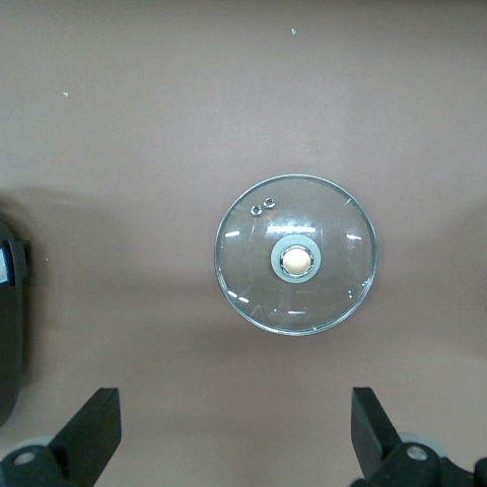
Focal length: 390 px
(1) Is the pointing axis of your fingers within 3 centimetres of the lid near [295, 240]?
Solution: no
